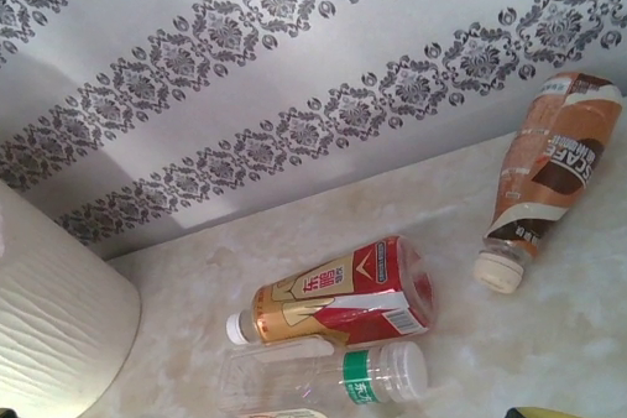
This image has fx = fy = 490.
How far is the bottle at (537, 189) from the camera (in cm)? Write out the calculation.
True span ≈ 16.6 cm
Edge pixels: (490, 287), (592, 77)
Span in pixels = √((592 - 490)² + (287 - 77)²) = 233 px
Distance from the camera = focal length · true span / span in pixels = 490 · 16.6 / 233 = 34.9 cm
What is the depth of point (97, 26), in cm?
45.9
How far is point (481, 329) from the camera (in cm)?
35.2
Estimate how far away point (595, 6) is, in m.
0.357
